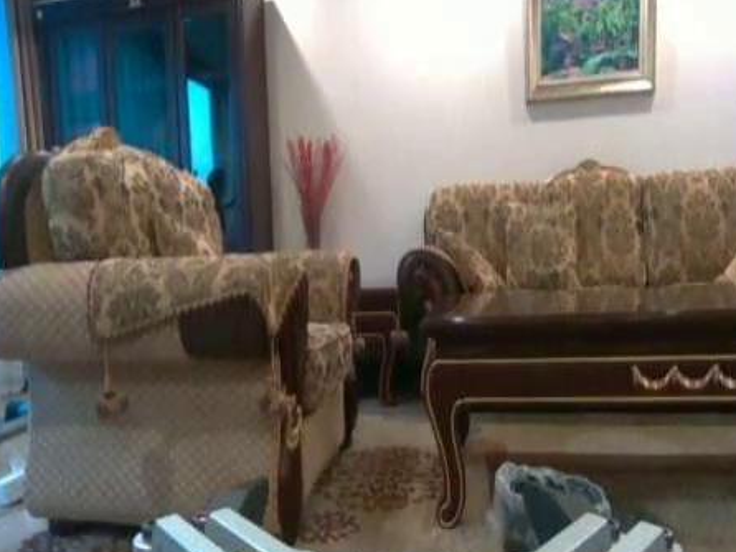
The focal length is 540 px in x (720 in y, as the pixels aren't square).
<question>The point at (180, 70) closer than 5.6 feet to the lens? Write 1 for yes and 0 for no.</question>
<answer>0</answer>
<question>How far is the point at (728, 224) from the point at (253, 355)?</question>
<answer>9.4 feet</answer>
<question>Compare the depth of the point at (253, 355) and the point at (220, 2); which is closer to the camera?</question>
<answer>the point at (253, 355)</answer>
<question>Does the point at (415, 68) appear deeper in the image than the point at (175, 336)? Write 1 for yes and 0 for no.</question>
<answer>1</answer>
<question>Calculate the distance from the point at (180, 70) to the point at (220, 2).</question>
<answer>1.4 feet</answer>
